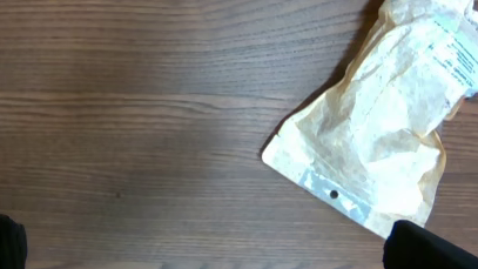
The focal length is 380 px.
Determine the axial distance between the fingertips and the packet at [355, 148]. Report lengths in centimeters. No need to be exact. 21
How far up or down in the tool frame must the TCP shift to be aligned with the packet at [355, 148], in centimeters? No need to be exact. 11 down
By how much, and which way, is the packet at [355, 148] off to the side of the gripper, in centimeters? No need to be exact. 13 to the right
